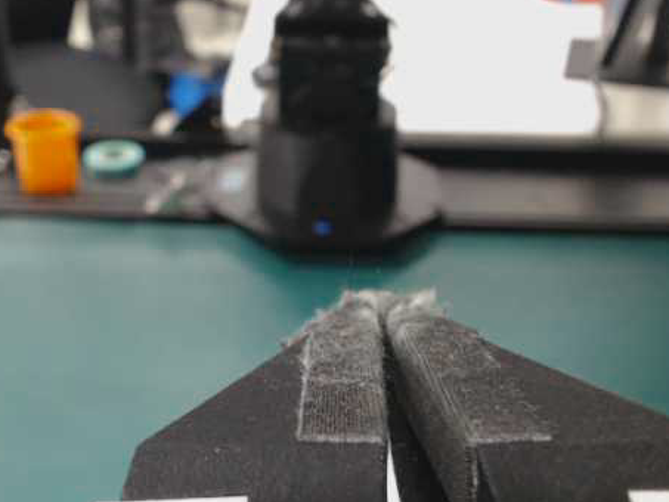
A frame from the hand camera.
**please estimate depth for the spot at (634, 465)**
0.08 m

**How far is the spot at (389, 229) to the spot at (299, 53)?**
0.16 m

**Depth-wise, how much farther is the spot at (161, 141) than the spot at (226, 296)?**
0.21 m

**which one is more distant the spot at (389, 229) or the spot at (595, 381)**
the spot at (389, 229)

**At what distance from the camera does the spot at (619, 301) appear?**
0.72 m

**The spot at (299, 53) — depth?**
0.69 m

